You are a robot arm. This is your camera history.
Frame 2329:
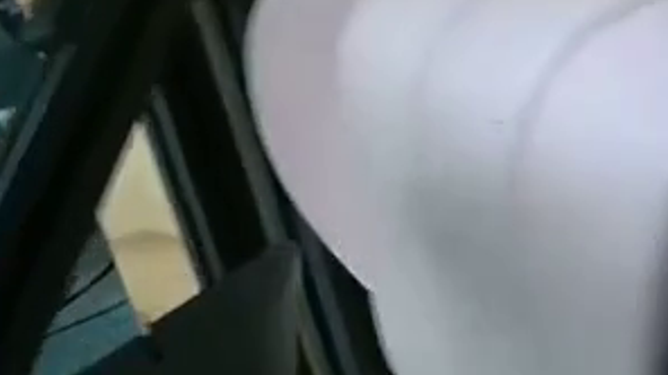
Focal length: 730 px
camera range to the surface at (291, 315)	0.094 meters
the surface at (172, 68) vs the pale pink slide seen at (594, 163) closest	The pale pink slide seen at (594, 163)
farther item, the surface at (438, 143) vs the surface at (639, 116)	The surface at (438, 143)
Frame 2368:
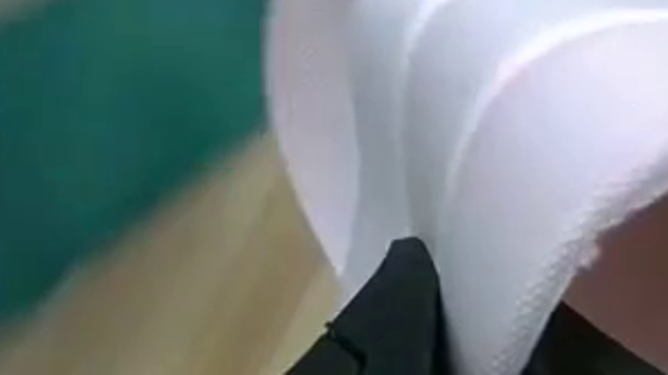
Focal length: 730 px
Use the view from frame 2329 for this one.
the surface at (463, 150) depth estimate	0.093 meters
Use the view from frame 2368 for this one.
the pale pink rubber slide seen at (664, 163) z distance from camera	0.076 meters
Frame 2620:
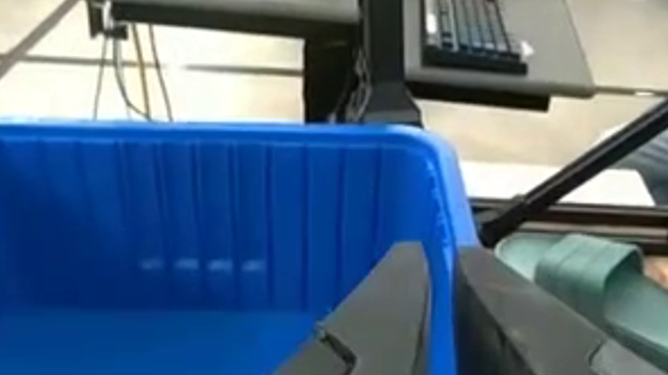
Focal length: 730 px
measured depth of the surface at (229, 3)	1.024 meters
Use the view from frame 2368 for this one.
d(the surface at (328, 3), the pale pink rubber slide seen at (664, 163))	0.101 meters
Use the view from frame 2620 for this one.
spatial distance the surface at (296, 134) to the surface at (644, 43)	3.110 meters
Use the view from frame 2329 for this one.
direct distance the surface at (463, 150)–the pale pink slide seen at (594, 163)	0.020 meters
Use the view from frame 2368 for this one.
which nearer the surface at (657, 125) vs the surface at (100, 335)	The surface at (657, 125)
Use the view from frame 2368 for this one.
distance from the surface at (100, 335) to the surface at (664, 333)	0.199 meters
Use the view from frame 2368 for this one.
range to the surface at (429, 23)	0.125 meters
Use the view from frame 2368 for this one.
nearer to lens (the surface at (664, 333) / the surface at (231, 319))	The surface at (664, 333)
